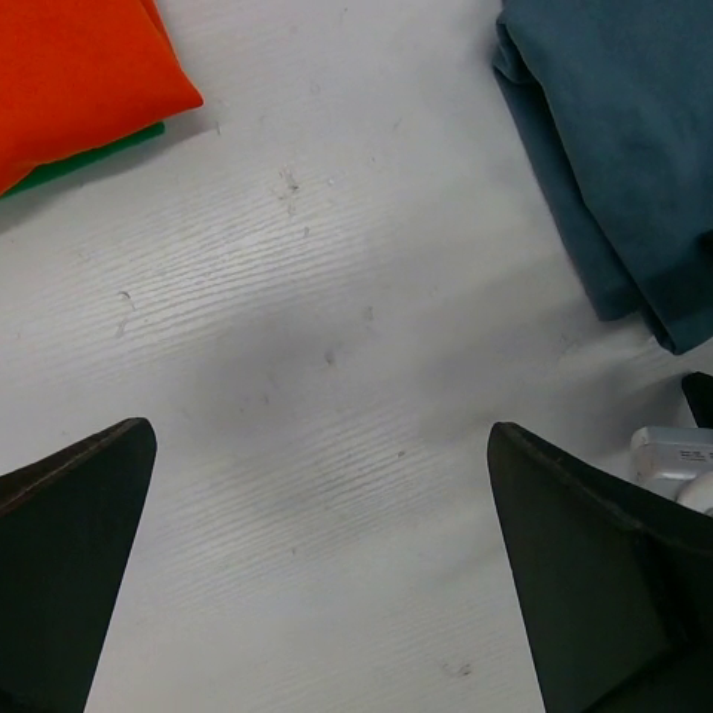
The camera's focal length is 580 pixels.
- Do we move right or left to line up with the slate-blue cloth near (669, 115)?
- Right
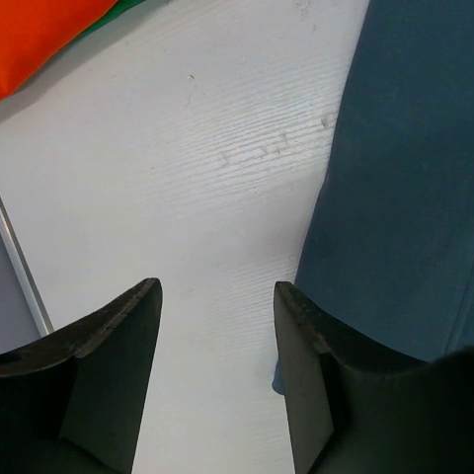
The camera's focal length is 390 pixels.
- Do we move right or left to line up with the blue cloth near (427, 251)?
- Right
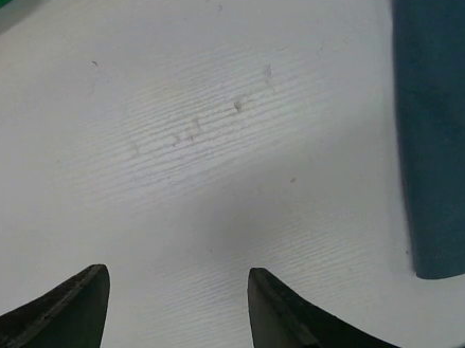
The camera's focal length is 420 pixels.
- Do we move right or left to line up with the slate-blue cloth near (464, 20)?
- Right
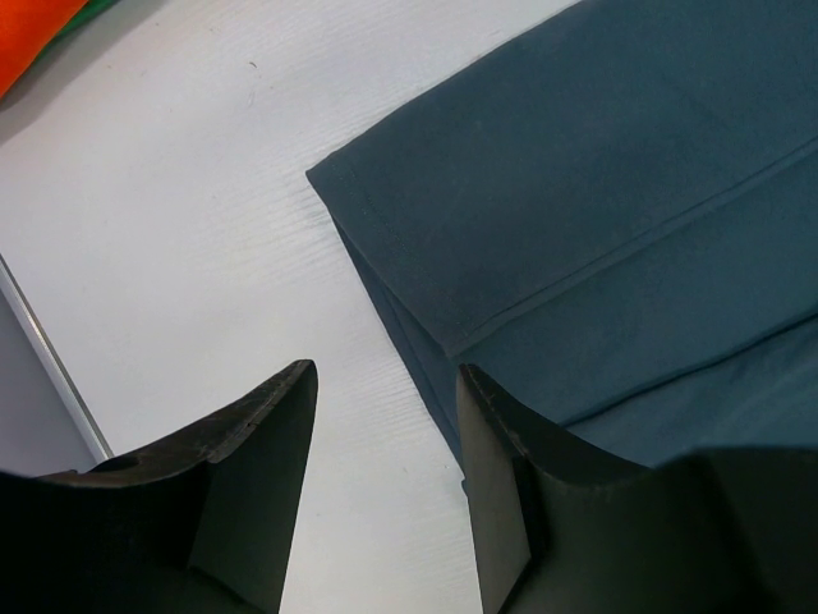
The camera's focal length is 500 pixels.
- Do we move right or left to line up with the slate-blue cloth near (583, 220)?
- Right
